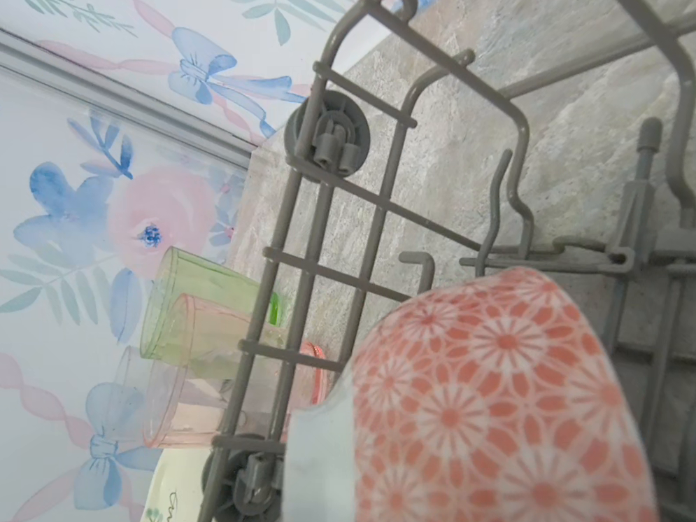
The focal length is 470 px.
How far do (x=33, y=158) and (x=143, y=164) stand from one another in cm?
11.5

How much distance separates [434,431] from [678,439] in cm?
9.0

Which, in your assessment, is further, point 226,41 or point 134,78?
point 134,78

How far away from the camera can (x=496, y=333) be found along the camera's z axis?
7.5 centimetres

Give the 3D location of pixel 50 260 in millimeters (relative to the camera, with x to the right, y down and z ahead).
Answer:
(-346, 3, 590)

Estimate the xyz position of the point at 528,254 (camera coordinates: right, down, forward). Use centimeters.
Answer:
(7.1, -0.2, 18.0)

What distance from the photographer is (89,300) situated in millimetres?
605

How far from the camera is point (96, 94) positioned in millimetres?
605

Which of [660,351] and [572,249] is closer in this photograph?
[660,351]

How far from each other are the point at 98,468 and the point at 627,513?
66.4cm

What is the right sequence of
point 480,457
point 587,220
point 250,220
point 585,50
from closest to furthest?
point 480,457, point 587,220, point 585,50, point 250,220

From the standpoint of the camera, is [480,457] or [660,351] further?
[660,351]

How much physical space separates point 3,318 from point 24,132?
0.660 ft

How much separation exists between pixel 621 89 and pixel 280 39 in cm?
34.7

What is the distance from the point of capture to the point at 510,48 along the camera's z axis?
0.23 m

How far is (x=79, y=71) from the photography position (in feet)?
1.95

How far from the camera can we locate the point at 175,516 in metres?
0.40

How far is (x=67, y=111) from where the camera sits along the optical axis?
0.61 metres

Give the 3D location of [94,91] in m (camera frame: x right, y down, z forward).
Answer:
(-0.296, -0.186, 0.605)

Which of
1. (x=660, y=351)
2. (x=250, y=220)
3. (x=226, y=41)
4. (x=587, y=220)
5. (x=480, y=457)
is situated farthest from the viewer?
(x=250, y=220)

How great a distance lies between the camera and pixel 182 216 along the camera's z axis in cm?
66.6

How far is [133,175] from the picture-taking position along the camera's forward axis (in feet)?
2.11

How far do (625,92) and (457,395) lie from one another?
0.14 metres
